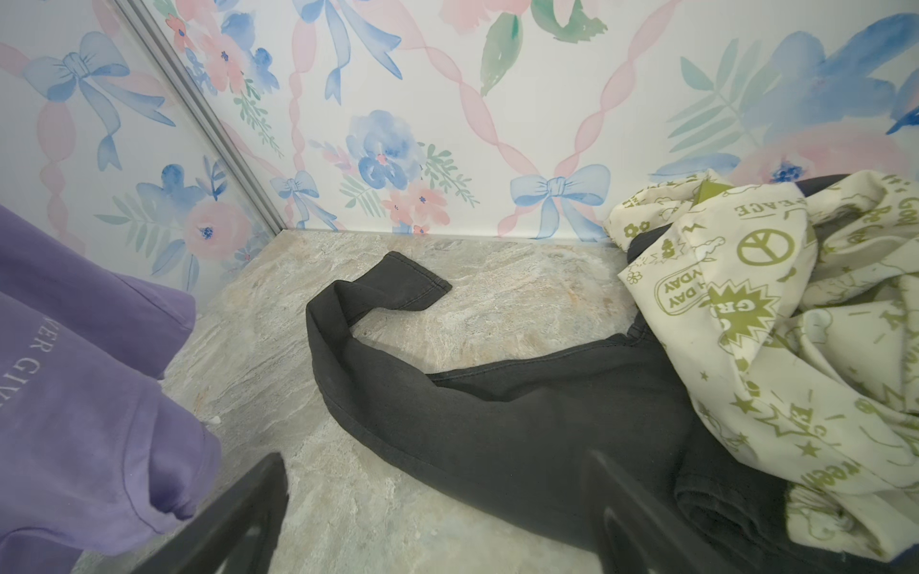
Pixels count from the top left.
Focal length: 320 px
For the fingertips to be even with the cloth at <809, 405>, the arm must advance 9.1 cm.
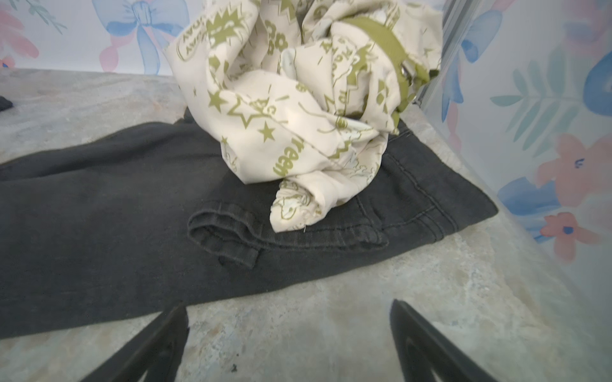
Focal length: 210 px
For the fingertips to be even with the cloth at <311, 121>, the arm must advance 9.1 cm.
